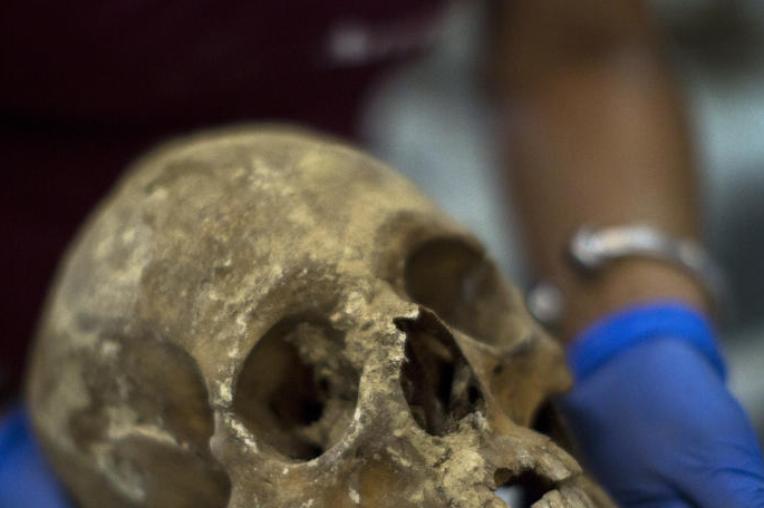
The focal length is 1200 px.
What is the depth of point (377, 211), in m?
0.368
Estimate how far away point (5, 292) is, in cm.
54.4
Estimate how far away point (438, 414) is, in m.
0.363
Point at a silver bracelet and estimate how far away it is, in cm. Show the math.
Pixel: (621, 247)
Opposite edges: (532, 287), (704, 250)
Size in pixels = sqrt((704 - 532)^2 + (287 - 250)^2) = 176 px
Actual size: about 7.1 cm
Depth = focal length * actual size / size in pixels = 1200 * 7.1 / 176 = 48.4 cm
